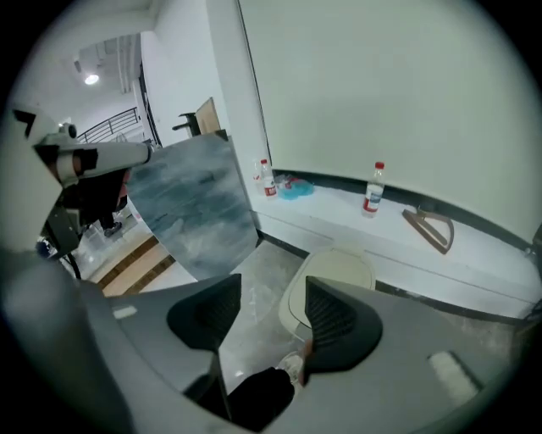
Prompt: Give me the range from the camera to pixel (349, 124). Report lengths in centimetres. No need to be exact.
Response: 42 centimetres.

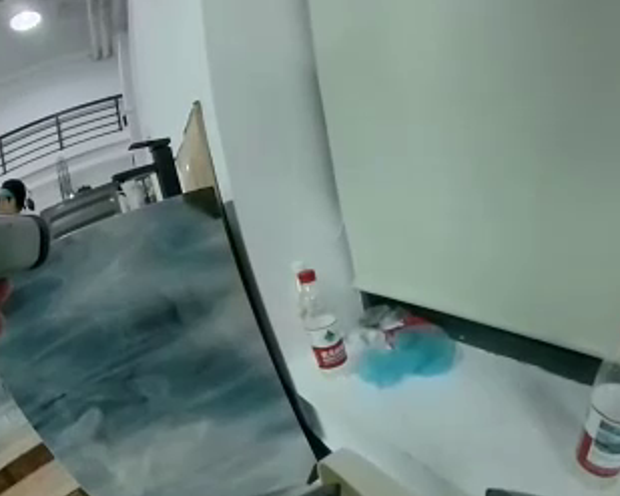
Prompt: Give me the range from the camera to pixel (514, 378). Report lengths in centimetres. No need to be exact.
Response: 40 centimetres.

